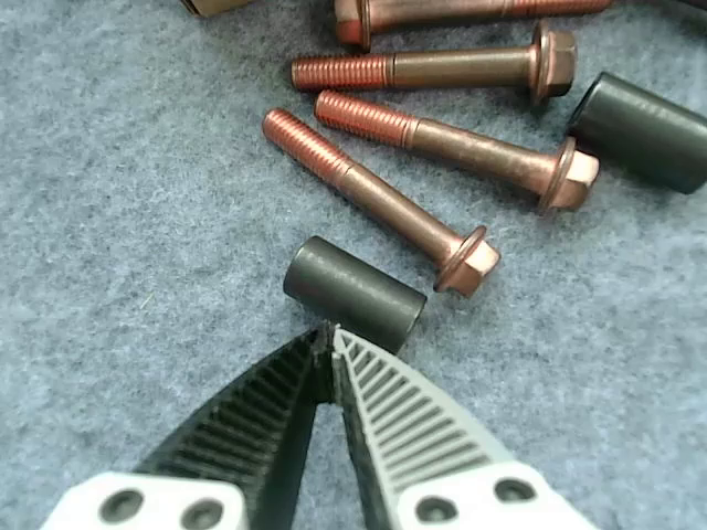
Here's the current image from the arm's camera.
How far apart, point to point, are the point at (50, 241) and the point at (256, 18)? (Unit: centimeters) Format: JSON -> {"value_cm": 9.2}
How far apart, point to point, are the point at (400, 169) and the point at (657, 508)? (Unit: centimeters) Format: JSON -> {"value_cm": 11.0}
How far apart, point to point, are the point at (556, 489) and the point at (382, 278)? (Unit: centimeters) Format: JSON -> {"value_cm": 7.0}
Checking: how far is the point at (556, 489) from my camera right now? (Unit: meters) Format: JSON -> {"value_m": 0.128}
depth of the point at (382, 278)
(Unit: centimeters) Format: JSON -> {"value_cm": 12.6}
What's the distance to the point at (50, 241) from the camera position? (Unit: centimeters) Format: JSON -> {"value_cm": 15.2}
